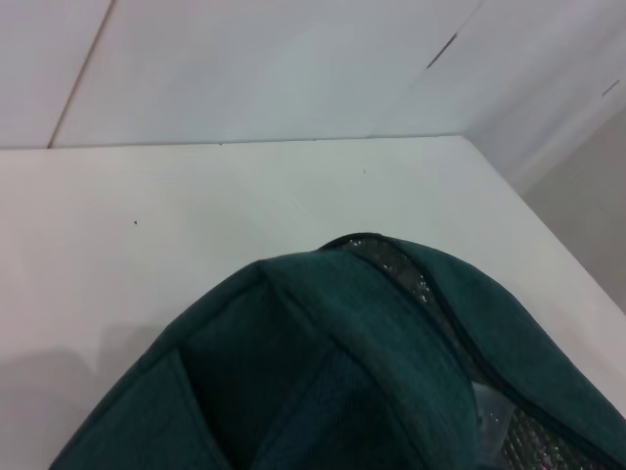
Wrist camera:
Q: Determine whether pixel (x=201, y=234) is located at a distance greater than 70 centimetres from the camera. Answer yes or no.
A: no
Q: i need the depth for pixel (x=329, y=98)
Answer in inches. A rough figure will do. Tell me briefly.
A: Pixel (x=329, y=98) lies at roughly 22 inches from the camera.
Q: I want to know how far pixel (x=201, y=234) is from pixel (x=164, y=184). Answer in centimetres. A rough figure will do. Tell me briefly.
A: Pixel (x=201, y=234) and pixel (x=164, y=184) sit about 5 centimetres from each other.
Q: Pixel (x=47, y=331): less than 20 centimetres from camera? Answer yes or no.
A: no
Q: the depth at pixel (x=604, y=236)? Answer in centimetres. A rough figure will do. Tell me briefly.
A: Pixel (x=604, y=236) appears at a camera distance of 146 centimetres.
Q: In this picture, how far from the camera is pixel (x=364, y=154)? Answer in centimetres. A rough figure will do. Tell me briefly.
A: Pixel (x=364, y=154) lies at roughly 65 centimetres from the camera.
